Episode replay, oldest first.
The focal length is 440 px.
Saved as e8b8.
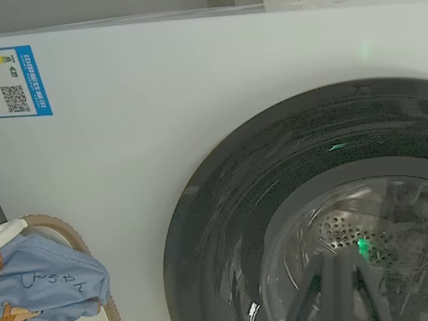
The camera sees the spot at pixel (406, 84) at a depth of 33.0 cm.
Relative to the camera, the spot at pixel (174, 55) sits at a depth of 40.9 cm.
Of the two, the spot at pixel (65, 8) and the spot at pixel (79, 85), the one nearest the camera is the spot at pixel (79, 85).
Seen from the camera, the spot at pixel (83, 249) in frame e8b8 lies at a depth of 49.9 cm.
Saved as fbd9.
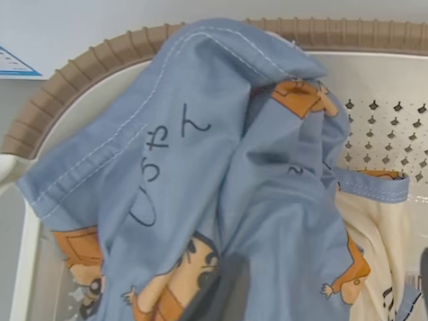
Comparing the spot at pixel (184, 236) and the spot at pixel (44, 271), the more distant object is the spot at pixel (44, 271).
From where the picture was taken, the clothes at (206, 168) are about 15.0 cm away.
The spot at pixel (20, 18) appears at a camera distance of 25.0 cm.
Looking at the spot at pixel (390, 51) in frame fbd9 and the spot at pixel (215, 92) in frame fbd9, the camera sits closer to the spot at pixel (215, 92) in frame fbd9.
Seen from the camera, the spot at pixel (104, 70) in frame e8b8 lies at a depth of 43.9 cm.
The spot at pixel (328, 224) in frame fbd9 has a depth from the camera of 17.1 cm.
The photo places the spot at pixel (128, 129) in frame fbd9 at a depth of 16.9 cm.
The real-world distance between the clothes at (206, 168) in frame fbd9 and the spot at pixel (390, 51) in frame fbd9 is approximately 8.7 cm.
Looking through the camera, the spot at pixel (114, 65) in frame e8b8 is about 43.4 cm away.
